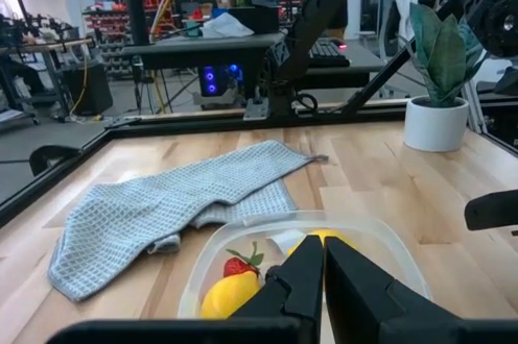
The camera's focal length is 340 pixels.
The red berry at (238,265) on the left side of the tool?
Yes.
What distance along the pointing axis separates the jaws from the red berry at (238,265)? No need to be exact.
I'd say 15 centimetres.
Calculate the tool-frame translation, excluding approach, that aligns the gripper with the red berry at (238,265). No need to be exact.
Go 6 centimetres to the left and 10 centimetres down.
